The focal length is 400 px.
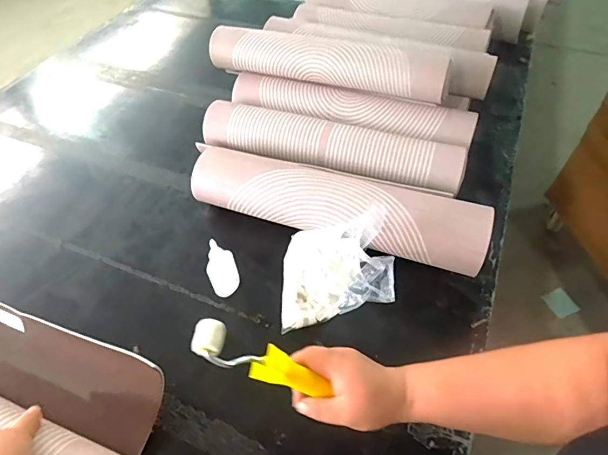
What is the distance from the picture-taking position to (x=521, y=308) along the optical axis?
1725 mm

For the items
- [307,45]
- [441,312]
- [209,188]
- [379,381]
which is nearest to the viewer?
[379,381]

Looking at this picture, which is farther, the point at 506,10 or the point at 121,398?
the point at 506,10

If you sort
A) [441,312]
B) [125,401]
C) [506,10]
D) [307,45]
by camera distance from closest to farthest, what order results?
[125,401], [441,312], [307,45], [506,10]

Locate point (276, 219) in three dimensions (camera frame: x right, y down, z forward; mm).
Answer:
(-47, -14, 679)

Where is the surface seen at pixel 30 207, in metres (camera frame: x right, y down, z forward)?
(-0.518, -0.038, 0.764)

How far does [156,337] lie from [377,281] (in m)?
0.329

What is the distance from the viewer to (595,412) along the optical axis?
34.2cm

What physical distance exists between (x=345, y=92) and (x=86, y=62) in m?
0.806

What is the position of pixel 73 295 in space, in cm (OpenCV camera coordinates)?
(-36.0, 10.6, 62.9)

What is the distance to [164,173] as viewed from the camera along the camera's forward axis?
816 mm

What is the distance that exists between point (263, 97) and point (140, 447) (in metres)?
0.643

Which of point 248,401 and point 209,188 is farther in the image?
point 209,188

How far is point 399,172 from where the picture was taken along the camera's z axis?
693 millimetres

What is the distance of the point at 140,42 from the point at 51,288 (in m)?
0.930

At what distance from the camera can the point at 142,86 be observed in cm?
106.9

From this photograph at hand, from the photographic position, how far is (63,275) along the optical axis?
650 millimetres

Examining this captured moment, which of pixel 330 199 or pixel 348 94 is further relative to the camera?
pixel 348 94

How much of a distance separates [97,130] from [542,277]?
168.0cm

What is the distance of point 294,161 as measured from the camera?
29.63 inches

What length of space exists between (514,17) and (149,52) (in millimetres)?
1060

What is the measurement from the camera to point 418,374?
40.7cm

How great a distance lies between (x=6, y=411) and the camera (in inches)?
18.40
